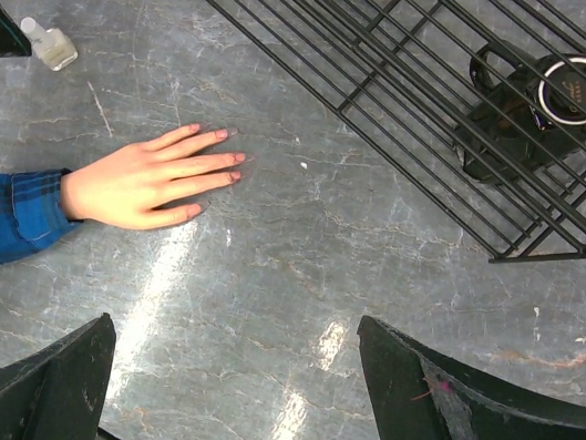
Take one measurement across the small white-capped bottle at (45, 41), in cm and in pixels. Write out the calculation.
Real size ≈ 3.6 cm
Edge pixels: (34, 53), (59, 29)
Size in pixels = sqrt((59 - 34)^2 + (53 - 29)^2) = 35 px
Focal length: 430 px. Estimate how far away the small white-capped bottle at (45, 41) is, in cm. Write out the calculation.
Distance = focal length * real size / size in pixels = 430 * 3.6 / 35 = 44.2 cm
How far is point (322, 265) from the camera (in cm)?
44.3
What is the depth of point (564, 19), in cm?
40.3
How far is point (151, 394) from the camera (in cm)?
46.8
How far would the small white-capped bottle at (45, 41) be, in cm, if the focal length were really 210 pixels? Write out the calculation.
Distance = focal length * real size / size in pixels = 210 * 3.6 / 35 = 21.6 cm
